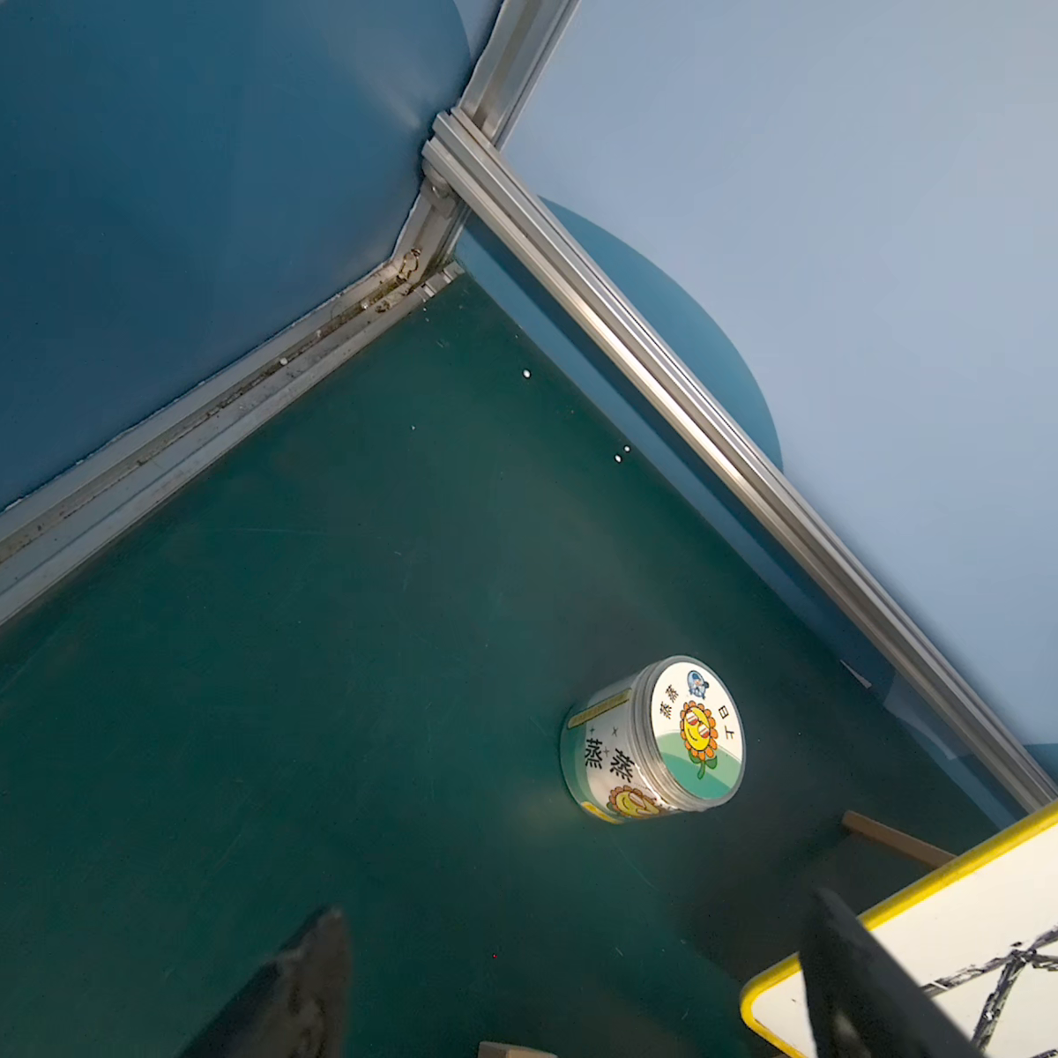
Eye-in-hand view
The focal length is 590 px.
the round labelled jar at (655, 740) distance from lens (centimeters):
31.9
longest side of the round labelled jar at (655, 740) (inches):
4.4
